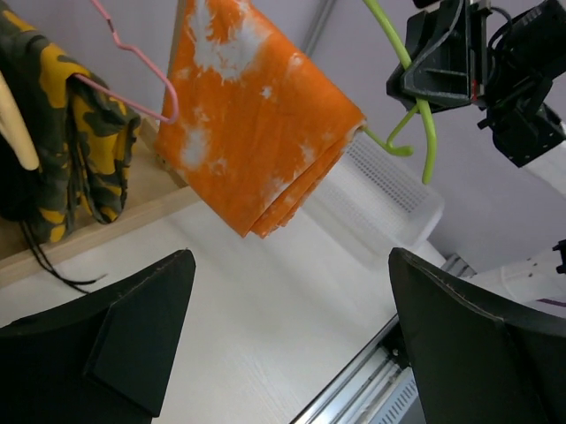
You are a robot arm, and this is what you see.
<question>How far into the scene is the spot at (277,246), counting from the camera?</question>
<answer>0.755 meters</answer>
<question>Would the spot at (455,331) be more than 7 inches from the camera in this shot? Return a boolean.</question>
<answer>false</answer>
